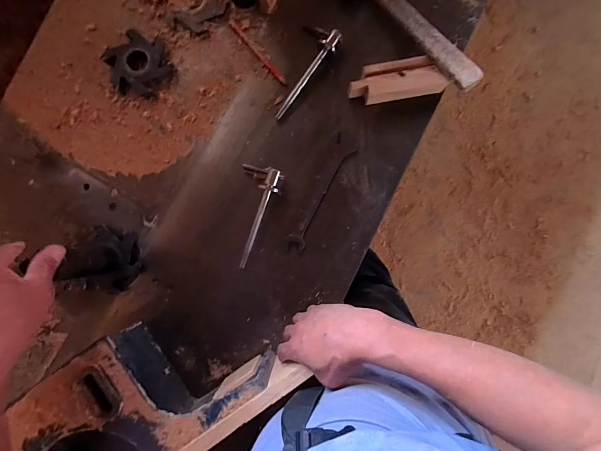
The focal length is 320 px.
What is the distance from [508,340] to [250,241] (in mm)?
1255

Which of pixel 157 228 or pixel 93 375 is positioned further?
pixel 157 228

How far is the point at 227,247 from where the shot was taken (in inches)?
21.29

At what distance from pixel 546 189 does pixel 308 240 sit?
3.990ft

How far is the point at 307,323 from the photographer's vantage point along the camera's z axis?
411 mm

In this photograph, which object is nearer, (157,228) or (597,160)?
(157,228)

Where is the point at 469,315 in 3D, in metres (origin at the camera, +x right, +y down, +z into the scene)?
(0.692, 0.369, 1.302)

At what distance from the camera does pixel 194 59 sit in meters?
0.557

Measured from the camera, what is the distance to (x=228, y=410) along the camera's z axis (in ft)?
1.363

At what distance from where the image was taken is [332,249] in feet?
1.777

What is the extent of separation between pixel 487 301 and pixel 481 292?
0.134ft

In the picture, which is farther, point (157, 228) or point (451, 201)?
point (451, 201)

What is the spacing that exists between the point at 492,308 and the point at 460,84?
1134mm

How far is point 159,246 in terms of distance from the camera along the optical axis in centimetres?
54.8

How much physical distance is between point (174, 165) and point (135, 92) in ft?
0.466

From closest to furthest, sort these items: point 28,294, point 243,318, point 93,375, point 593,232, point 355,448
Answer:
point 355,448 < point 28,294 < point 93,375 < point 243,318 < point 593,232

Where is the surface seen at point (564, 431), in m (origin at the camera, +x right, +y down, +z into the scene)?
(0.218, 0.170, 0.264)

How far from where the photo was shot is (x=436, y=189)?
51.75 inches

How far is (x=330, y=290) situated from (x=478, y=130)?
1136mm

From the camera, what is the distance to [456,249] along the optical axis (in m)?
1.319

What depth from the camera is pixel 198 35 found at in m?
0.558

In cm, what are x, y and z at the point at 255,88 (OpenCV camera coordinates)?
(-7.7, -23.7, 55.3)

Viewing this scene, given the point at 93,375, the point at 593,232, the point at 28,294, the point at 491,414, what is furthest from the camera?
the point at 593,232
